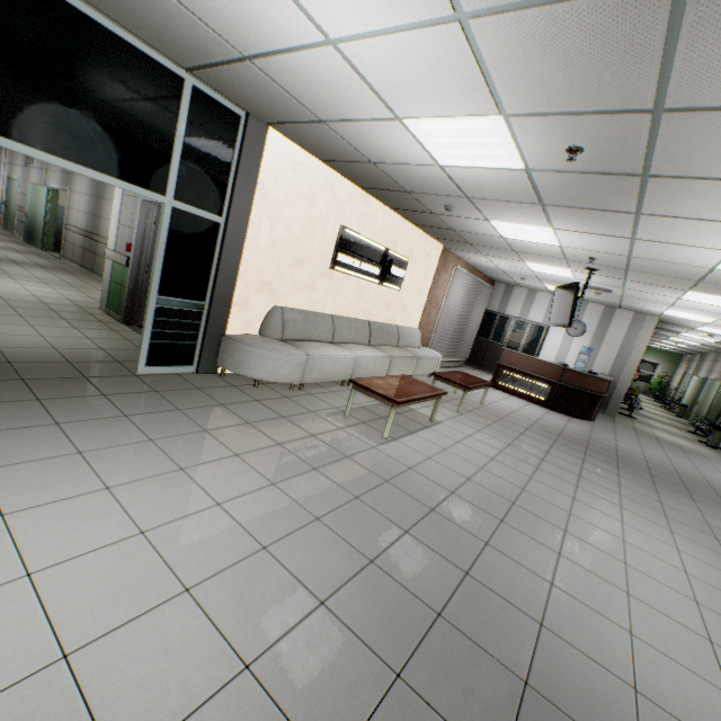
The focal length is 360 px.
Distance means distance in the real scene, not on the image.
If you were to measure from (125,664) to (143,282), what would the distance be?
6.08 meters

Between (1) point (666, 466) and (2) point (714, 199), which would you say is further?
(1) point (666, 466)

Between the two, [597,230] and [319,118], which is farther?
[597,230]

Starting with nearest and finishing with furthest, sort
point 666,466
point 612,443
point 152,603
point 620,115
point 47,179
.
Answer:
point 152,603 < point 620,115 < point 666,466 < point 612,443 < point 47,179

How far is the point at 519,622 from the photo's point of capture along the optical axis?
224 centimetres

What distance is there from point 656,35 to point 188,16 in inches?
122

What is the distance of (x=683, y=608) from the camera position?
283cm

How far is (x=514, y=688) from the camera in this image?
181 centimetres

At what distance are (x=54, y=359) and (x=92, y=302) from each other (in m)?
3.75

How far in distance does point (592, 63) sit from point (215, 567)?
360 centimetres

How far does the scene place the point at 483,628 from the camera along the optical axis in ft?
6.95

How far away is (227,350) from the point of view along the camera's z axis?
16.1 ft

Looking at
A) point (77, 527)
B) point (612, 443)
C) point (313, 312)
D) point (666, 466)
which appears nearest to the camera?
point (77, 527)

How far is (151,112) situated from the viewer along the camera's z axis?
360cm

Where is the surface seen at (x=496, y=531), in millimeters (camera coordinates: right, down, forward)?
(1191, 1497, 3162)

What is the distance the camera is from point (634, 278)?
6.95 metres

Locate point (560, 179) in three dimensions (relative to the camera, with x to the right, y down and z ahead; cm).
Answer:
(204, -185, 369)

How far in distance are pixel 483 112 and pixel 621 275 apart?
578cm

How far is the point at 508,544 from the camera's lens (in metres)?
3.02

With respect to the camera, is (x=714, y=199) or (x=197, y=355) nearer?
(x=714, y=199)

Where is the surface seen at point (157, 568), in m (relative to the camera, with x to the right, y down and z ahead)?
(-1.08, 1.10, 1.91)

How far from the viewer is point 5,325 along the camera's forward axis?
15.3ft

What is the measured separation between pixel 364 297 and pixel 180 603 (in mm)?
6179
